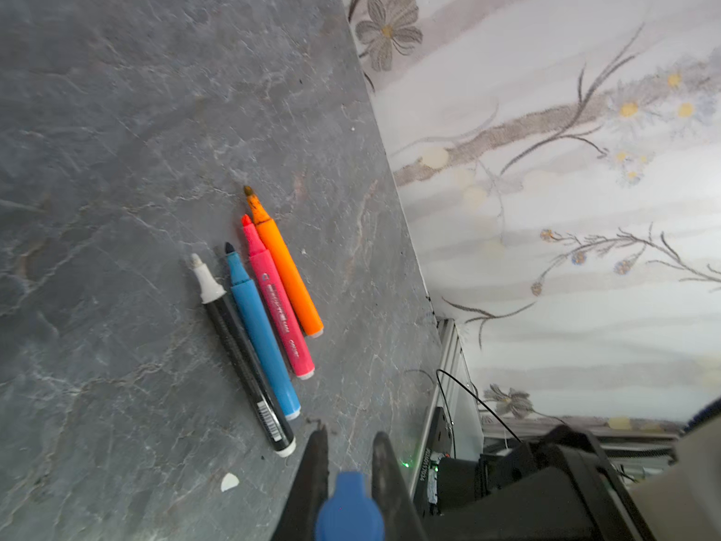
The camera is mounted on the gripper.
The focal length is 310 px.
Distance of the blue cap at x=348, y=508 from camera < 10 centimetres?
Yes
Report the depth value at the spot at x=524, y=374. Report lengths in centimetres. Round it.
Around 67 centimetres.
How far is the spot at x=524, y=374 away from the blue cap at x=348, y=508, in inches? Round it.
Somewhere around 28 inches.
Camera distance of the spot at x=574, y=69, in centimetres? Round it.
I'd say 44 centimetres.
